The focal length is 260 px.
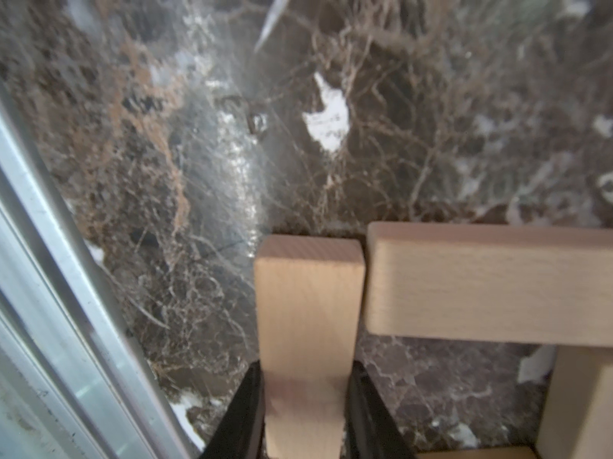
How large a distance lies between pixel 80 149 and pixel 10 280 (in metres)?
0.063

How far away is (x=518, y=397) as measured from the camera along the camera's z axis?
10.3 centimetres

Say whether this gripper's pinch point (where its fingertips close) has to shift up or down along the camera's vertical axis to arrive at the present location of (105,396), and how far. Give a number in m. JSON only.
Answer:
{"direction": "down", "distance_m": 0.022}

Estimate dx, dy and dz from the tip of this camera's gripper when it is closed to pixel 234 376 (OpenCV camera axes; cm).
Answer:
(-3.0, 0.8, 1.4)

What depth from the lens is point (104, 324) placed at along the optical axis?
102 millimetres

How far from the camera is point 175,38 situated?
6.5 cm

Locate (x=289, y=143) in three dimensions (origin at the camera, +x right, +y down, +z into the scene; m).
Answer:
(-0.005, -0.023, 0.073)

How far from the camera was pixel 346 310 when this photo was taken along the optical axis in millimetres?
76

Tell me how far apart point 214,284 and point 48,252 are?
0.061m

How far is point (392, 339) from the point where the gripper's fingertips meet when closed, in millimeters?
35

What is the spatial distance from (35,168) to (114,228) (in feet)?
0.091

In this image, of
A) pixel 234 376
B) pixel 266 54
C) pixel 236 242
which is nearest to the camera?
pixel 266 54

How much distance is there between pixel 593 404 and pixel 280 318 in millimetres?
104

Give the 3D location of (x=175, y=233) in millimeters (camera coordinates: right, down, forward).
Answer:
(-44, 1, 86)

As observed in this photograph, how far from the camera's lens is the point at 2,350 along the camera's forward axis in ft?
0.354

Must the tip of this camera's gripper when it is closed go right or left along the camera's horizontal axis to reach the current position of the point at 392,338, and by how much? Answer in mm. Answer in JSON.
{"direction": "right", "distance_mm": 32}

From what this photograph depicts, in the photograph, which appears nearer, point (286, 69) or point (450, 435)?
point (286, 69)

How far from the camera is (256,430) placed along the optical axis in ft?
0.261

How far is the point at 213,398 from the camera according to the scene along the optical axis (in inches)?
4.55

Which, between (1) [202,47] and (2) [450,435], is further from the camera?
(2) [450,435]

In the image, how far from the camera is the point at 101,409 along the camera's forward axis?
12.2 centimetres

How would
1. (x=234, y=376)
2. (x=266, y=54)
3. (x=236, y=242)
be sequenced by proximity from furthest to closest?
(x=234, y=376)
(x=236, y=242)
(x=266, y=54)

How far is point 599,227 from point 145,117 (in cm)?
13.4

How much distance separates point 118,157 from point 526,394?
0.167 m

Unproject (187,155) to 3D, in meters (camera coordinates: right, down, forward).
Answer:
(-0.035, -0.020, 0.076)

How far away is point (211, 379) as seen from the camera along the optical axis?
111 mm

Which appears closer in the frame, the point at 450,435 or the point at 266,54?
the point at 266,54
